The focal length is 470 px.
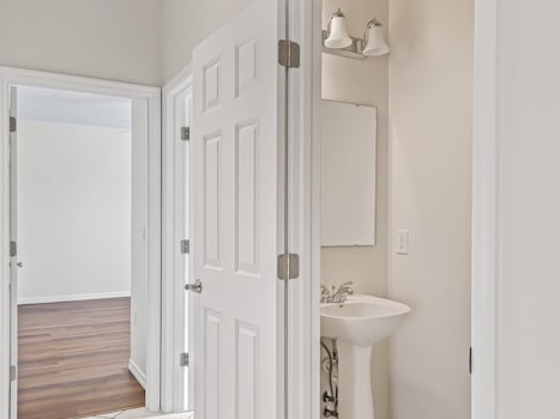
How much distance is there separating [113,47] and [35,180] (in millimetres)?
4505

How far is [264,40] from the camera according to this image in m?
1.67

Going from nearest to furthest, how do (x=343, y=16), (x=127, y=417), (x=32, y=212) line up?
(x=343, y=16) → (x=127, y=417) → (x=32, y=212)

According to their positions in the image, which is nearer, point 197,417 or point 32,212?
point 197,417

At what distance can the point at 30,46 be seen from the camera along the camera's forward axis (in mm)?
2718

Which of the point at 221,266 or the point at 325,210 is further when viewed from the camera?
the point at 325,210

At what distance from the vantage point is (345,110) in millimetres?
2517

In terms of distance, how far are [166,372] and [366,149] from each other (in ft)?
6.15

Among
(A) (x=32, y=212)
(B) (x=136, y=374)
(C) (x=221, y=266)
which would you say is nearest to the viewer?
(C) (x=221, y=266)

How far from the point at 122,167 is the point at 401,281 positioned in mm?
5906

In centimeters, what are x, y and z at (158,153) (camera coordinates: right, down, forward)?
(-80, -36, 305)

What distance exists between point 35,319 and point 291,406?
506 cm

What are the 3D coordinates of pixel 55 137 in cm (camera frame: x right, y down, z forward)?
(-334, -108, 684)

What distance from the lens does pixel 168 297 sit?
2968mm

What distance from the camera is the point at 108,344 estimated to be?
14.8ft

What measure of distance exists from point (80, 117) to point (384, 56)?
17.1 feet

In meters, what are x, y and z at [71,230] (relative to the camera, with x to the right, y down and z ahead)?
(-3.19, 0.32, 6.98)

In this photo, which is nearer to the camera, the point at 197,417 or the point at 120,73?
the point at 197,417

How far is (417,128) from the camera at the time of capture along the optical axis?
2.50m

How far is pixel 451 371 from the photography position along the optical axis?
2277 mm

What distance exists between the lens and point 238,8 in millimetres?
2073

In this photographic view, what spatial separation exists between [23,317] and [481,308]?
600cm

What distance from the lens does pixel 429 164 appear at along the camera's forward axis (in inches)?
95.5
